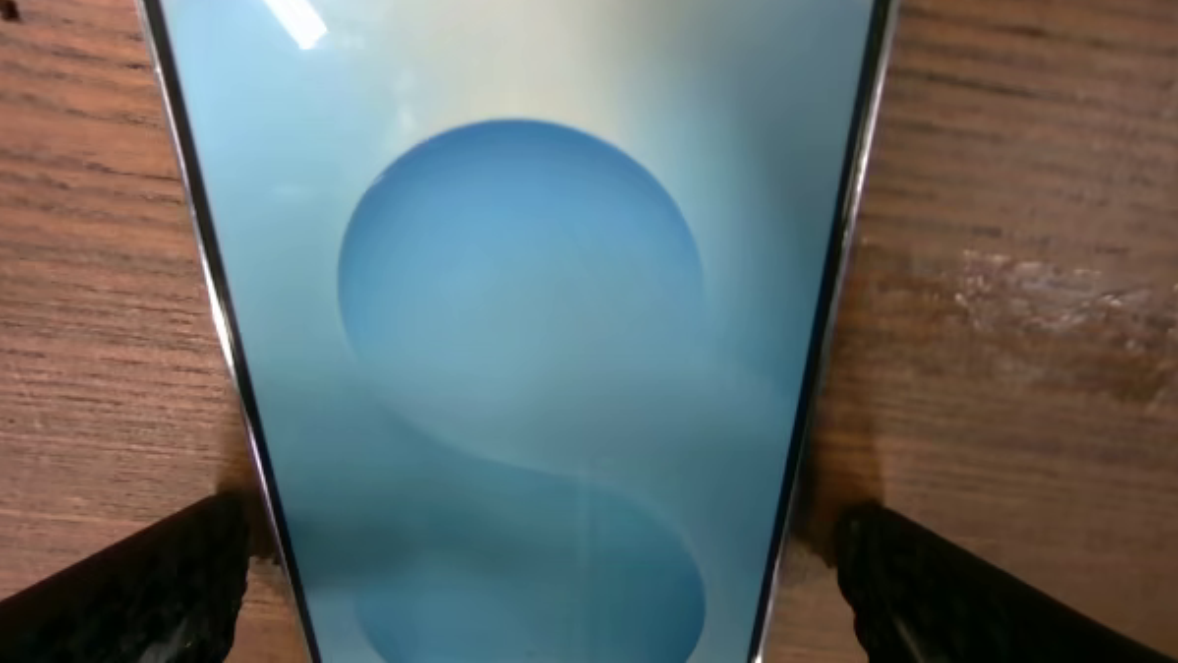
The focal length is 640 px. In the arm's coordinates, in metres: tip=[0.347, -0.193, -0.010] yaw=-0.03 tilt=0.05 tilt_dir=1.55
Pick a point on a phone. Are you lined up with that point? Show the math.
Phone: at (526, 148)
Going straight down, the gripper lands at: (549, 536)
Offset right in the image ≈ -0.003 m
Offset up in the image ≈ 0.058 m
Image right, in the arm's axes = (cos(yaw), sin(yaw)) = (cos(-0.03), sin(-0.03)) = (1.000, -0.030)
Image up, in the arm's axes = (-sin(yaw), cos(yaw)) = (0.030, 1.000)
Move = offset right × image right + offset up × image up = -0.003 × (1.000, -0.030) + 0.058 × (0.030, 1.000) = (-0.001, 0.058) m
Goal = tip + move = (0.347, -0.193) + (-0.001, 0.058) = (0.346, -0.135) m
Distance to move = √((-0.001)² + 0.058²) = 0.058 m
Lined up (within 0.02 m)? 0.058 ≥ 0.02, so no
